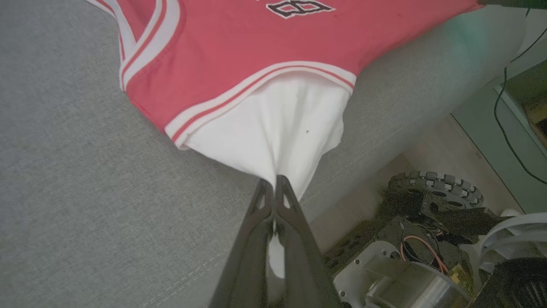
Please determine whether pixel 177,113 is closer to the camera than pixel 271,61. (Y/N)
Y
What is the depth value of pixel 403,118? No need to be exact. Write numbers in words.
Two hundred forty-five millimetres
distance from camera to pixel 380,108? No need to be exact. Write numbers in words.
Two hundred thirty-three millimetres
